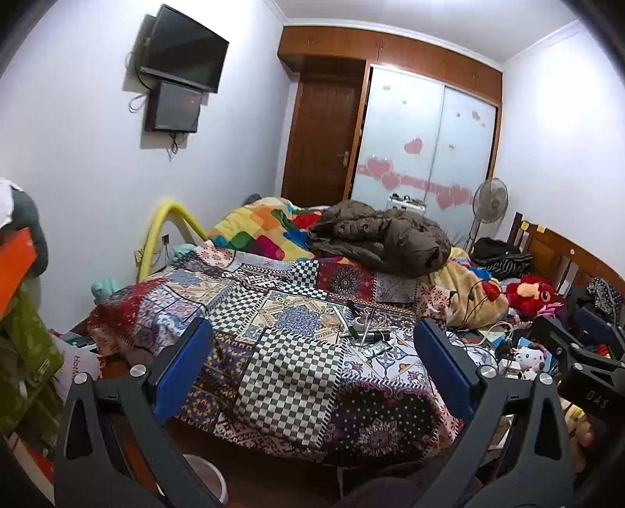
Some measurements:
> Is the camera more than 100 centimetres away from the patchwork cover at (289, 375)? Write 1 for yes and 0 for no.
0
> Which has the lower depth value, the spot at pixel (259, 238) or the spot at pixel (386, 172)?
The spot at pixel (259, 238).
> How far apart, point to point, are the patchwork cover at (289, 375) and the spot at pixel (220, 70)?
Around 180.2 centimetres.
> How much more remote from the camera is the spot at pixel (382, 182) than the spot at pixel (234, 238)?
Around 132.5 centimetres.
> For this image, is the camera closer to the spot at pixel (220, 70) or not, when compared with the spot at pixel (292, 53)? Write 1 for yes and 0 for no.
1
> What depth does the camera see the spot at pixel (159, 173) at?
Around 117.5 centimetres.
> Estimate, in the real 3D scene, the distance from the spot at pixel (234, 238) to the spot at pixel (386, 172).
Around 184.0 centimetres.
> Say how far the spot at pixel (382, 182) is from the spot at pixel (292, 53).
Around 178.7 centimetres.
